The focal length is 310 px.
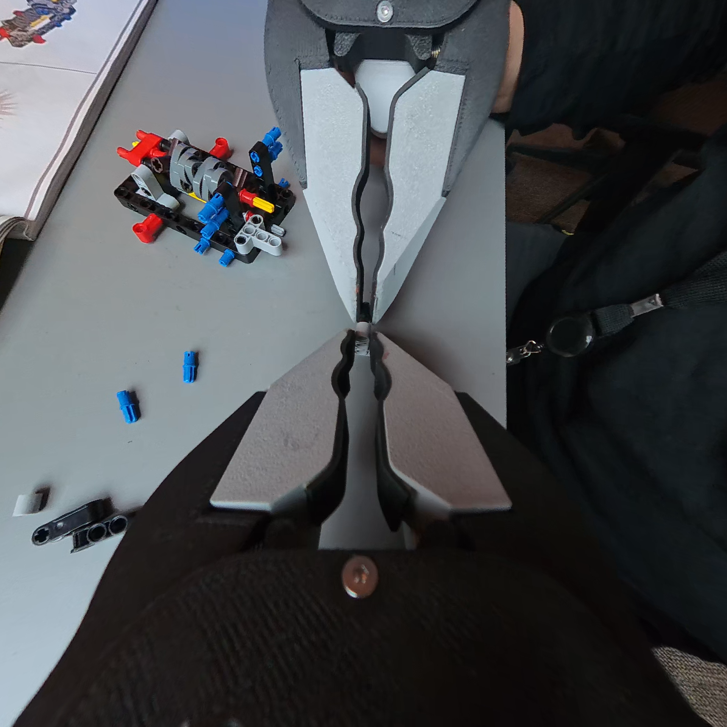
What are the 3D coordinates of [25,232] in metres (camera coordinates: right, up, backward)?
(-0.187, 0.072, -0.169)

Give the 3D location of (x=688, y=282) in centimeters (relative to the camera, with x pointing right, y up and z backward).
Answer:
(17.0, 4.2, -15.9)

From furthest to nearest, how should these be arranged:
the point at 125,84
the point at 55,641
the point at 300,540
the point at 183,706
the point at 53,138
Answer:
the point at 125,84 → the point at 53,138 → the point at 55,641 → the point at 300,540 → the point at 183,706

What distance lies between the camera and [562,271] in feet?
0.855

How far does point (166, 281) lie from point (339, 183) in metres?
0.114

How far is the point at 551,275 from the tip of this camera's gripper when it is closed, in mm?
219

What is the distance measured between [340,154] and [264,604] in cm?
14.6

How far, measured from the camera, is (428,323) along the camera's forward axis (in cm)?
17.8

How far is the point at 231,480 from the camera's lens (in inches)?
2.72

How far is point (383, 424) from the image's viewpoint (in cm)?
8.5

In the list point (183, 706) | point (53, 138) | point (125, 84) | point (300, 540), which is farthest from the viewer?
point (125, 84)

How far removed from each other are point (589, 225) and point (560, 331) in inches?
13.87

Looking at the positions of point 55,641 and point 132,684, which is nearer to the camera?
point 132,684

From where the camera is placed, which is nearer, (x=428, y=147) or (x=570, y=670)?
(x=570, y=670)

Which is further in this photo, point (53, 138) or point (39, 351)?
point (53, 138)

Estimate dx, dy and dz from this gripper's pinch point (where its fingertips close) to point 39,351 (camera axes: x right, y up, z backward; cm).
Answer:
(-16.3, -0.9, -0.1)

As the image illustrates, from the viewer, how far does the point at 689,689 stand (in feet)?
2.320

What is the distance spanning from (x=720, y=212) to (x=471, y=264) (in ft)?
0.416

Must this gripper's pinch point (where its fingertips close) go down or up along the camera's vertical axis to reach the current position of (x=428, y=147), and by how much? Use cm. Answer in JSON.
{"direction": "up", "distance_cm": 7.1}

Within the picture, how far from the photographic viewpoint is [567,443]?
0.204m

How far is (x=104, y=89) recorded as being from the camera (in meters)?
0.213

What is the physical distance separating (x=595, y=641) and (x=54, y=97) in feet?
1.181

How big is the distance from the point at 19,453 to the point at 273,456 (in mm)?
149

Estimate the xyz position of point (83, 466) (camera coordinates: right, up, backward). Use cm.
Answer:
(-12.7, -4.7, -13.8)

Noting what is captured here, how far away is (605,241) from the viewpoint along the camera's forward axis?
0.228 m

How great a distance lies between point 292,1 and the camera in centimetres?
11.1

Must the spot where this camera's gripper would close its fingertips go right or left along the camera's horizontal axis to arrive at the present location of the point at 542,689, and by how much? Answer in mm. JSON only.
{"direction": "right", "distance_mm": 23}
